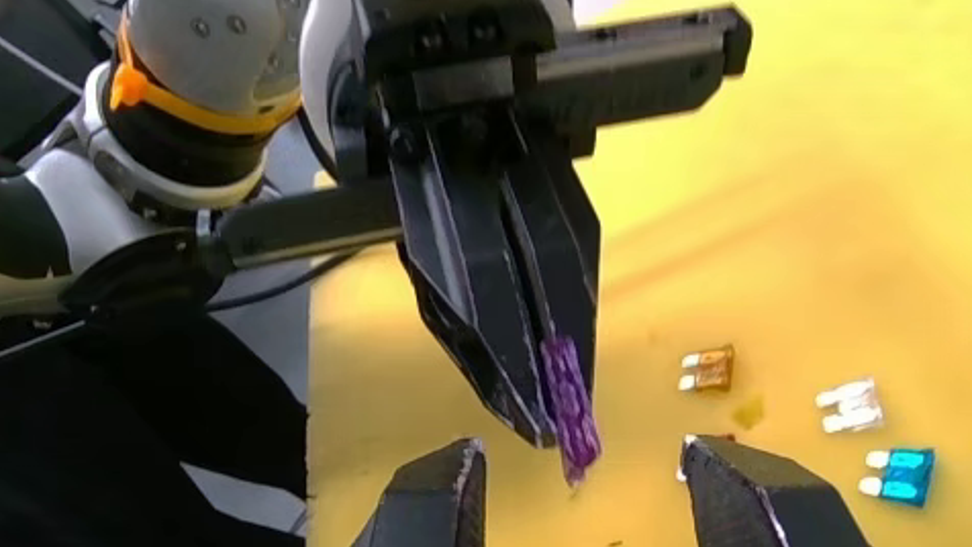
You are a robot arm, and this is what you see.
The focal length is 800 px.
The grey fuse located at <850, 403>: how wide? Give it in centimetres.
I'd put it at 1.8 centimetres.
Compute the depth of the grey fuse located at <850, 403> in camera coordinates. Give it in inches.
10.0 inches from the camera.
